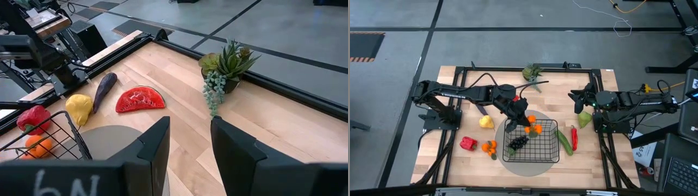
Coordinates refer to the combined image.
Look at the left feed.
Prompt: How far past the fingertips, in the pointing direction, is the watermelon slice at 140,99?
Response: 36.4 cm

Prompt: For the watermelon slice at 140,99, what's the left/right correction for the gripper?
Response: Left 11.0 cm

